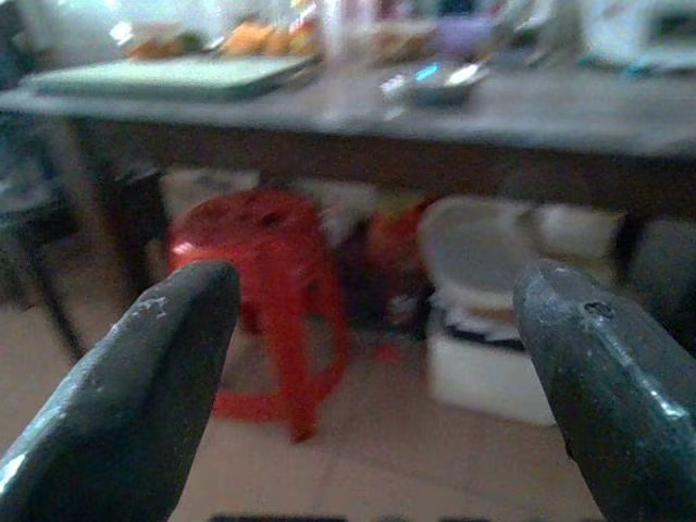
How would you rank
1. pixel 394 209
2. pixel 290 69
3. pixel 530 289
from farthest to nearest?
pixel 394 209
pixel 290 69
pixel 530 289

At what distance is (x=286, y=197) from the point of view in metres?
0.94

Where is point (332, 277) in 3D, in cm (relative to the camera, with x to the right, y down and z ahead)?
(-4.8, 3.4, 100.4)

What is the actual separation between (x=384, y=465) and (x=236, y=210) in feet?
2.02

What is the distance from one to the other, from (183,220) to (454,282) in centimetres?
57.9

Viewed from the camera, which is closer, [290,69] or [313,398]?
[290,69]

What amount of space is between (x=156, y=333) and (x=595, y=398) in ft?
0.22

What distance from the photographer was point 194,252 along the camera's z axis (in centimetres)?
81.4

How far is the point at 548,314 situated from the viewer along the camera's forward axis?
0.269 feet

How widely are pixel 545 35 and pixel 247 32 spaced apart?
0.61m

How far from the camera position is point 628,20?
0.71 meters

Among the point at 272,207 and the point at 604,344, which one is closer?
the point at 604,344

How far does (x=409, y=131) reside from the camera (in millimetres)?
487

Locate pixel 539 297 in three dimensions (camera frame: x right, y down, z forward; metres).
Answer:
(0.037, 0.007, 0.087)

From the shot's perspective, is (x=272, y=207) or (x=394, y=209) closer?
(x=272, y=207)

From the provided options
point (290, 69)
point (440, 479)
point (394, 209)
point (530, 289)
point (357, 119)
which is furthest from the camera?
point (394, 209)

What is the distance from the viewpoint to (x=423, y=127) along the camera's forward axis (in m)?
0.48

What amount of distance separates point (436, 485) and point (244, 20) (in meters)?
1.19

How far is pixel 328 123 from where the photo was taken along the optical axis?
1.682 feet

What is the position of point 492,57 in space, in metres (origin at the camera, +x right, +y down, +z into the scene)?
(0.271, -0.403, 0.854)

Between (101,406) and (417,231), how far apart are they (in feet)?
3.58

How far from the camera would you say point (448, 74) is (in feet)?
1.89

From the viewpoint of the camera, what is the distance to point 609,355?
65mm
